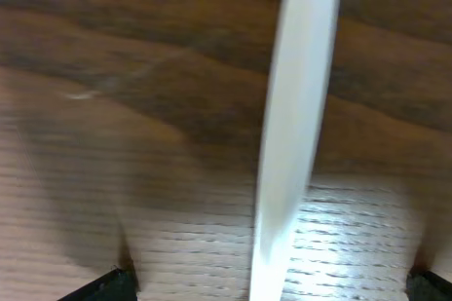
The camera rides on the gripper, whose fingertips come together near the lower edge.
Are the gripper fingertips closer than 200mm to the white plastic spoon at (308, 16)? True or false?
true

